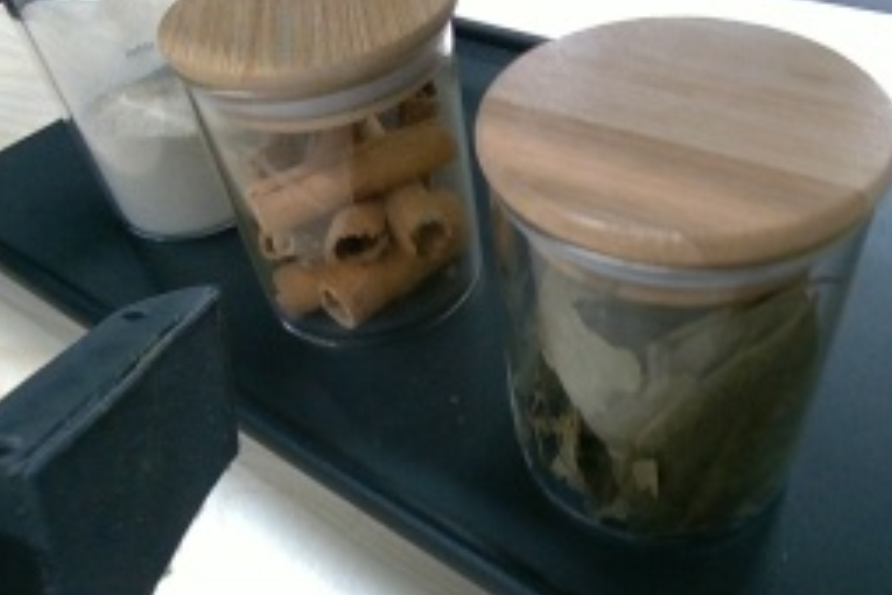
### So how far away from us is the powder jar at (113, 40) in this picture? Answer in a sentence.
The powder jar at (113, 40) appears at a camera distance of 19.1 centimetres.

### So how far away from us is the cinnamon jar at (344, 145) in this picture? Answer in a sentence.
The cinnamon jar at (344, 145) appears at a camera distance of 16.1 centimetres.

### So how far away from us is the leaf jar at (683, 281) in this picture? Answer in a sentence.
The leaf jar at (683, 281) appears at a camera distance of 10.7 centimetres.

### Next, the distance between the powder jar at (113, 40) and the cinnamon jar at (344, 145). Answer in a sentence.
The segment joining the powder jar at (113, 40) and the cinnamon jar at (344, 145) has a length of 7.8 centimetres.

